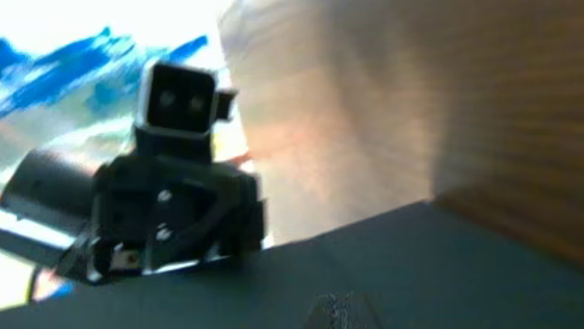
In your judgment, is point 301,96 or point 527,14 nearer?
point 527,14

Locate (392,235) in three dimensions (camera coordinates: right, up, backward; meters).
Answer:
(0.056, -0.039, -0.248)

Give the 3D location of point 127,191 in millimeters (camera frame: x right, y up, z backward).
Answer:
(-92, -15, -265)

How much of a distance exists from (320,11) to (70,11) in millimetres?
926

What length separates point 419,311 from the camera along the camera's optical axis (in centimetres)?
17.6

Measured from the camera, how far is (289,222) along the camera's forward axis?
739mm

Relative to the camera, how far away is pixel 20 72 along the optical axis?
3.598 ft

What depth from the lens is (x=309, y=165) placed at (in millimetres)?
531

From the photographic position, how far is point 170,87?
29.0 centimetres

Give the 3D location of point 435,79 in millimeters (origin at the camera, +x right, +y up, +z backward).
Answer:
(78, 46, -240)

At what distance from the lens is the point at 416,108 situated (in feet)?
0.878

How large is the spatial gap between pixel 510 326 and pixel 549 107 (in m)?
0.085

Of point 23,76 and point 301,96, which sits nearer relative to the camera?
point 301,96

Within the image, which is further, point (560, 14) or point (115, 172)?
point (115, 172)

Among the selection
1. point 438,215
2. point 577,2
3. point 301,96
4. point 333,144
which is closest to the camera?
point 577,2

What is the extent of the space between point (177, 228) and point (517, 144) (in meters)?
0.179

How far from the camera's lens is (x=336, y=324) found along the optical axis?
3.11 inches

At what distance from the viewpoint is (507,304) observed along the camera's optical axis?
0.170 m

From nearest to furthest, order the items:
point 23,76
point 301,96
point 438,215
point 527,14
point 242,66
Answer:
1. point 527,14
2. point 438,215
3. point 301,96
4. point 242,66
5. point 23,76

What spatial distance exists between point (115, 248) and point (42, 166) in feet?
0.337

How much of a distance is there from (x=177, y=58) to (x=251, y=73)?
524 mm

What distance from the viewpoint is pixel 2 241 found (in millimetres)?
318

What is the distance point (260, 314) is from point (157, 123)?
14.8cm
